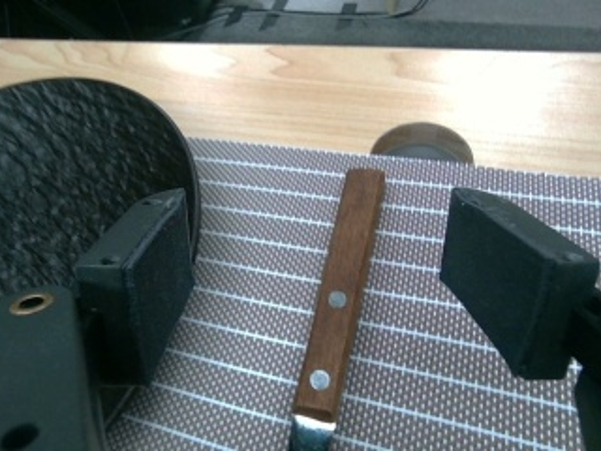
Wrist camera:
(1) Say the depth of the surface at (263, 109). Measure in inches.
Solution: About 9.5 in.
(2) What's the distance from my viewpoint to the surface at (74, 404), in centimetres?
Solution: Maybe 4.9 cm.
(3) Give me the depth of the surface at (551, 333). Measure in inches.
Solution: Depth: 3.0 in.
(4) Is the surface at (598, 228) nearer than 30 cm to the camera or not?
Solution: yes
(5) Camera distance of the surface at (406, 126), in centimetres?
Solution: It's 21.7 cm away.
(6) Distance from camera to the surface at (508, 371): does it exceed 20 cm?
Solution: no
